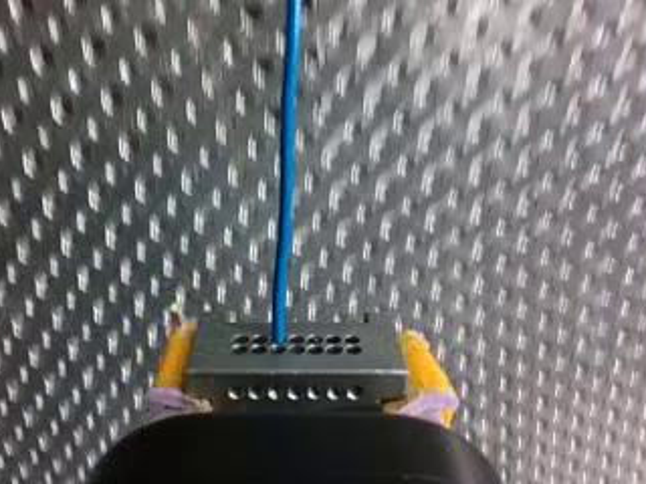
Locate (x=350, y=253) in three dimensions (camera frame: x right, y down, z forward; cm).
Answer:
(1.2, 0.5, 27.8)

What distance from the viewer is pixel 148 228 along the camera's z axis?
0.26m

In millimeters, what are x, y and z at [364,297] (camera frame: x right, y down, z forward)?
(20, 27, 292)

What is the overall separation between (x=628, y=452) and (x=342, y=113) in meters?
0.28

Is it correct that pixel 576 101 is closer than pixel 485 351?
Yes

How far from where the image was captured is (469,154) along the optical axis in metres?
0.26

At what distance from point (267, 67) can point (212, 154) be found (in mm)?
42

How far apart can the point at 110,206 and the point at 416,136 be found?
13.2 cm

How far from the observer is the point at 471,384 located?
328 millimetres

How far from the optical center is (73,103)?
0.23m

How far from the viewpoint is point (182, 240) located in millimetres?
267

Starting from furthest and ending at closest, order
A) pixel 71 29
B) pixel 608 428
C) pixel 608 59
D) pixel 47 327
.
pixel 608 428 > pixel 47 327 > pixel 608 59 > pixel 71 29

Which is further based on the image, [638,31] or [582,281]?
[582,281]

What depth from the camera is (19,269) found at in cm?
26.7

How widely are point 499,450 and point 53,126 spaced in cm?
29.4

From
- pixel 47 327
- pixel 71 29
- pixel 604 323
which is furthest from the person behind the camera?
pixel 604 323

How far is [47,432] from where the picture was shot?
32.2 centimetres

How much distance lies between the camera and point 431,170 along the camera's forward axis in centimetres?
26.0

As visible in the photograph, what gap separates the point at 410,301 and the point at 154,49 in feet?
0.53

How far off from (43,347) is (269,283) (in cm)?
11.7

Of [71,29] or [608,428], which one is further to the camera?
[608,428]

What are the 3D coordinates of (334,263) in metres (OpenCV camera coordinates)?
(0.005, 0.010, 0.280)

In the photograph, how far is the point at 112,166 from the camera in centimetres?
24.7
